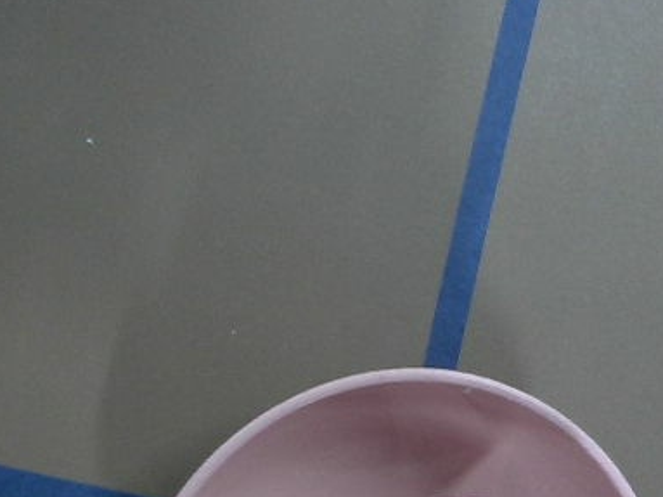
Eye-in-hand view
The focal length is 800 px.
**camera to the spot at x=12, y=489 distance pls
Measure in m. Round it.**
0.23 metres

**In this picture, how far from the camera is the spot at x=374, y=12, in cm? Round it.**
24 centimetres

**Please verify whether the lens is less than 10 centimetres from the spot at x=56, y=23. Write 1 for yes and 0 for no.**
0

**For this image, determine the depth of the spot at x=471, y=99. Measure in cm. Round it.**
24 centimetres

